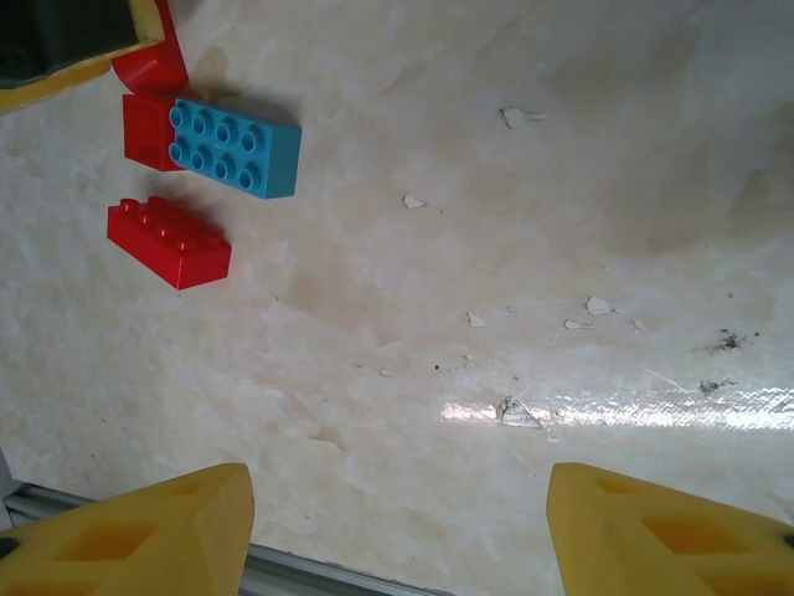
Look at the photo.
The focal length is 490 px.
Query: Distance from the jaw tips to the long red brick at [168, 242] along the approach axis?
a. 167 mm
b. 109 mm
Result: a
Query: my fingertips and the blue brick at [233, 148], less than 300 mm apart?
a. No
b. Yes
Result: b
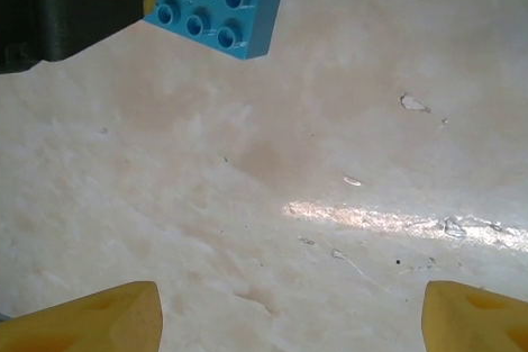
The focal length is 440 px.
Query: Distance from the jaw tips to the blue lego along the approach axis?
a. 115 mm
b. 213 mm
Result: a
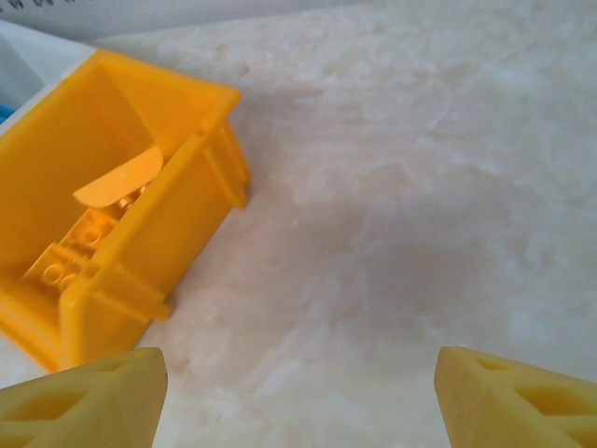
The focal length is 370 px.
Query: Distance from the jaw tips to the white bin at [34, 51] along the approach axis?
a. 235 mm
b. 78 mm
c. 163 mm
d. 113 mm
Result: a
